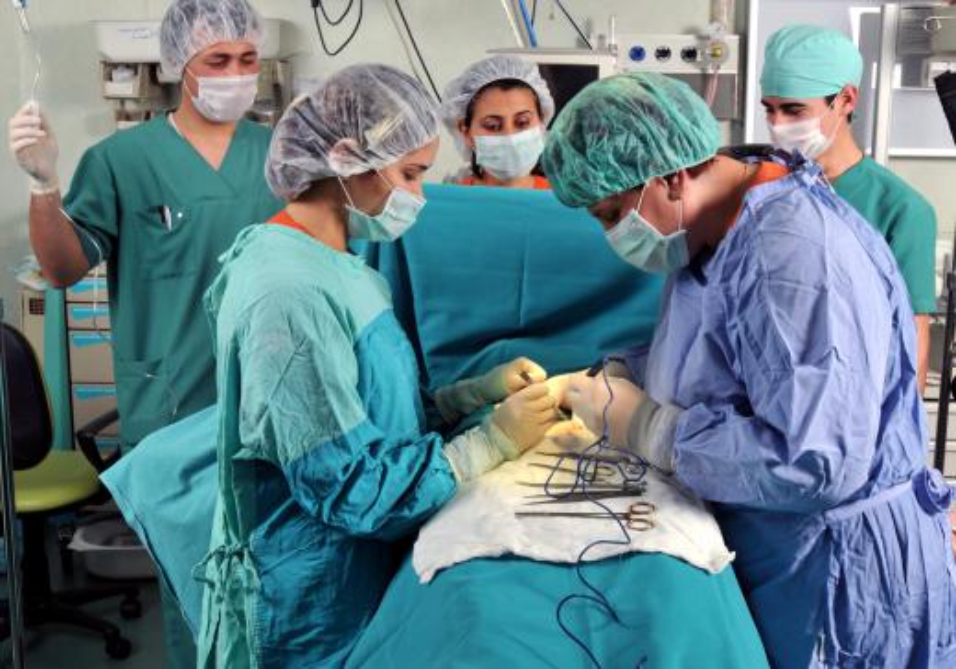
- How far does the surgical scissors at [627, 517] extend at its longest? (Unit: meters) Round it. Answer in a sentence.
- Along its longest axis, the surgical scissors at [627, 517] measures 0.20 meters.
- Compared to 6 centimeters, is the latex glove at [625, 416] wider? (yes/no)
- yes
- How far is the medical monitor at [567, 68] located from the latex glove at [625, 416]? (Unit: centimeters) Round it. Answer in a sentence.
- The medical monitor at [567, 68] and the latex glove at [625, 416] are 192 centimeters apart.
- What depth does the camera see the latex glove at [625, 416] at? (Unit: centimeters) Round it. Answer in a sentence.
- The camera is separated from the latex glove at [625, 416] by 252 centimeters.
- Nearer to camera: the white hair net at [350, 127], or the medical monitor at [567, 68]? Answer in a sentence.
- Comparing the white hair net at [350, 127] and the medical monitor at [567, 68], the smaller distance from the camera belongs to the white hair net.
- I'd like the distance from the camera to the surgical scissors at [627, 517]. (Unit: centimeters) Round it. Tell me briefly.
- The depth of the surgical scissors at [627, 517] is 235 centimeters.
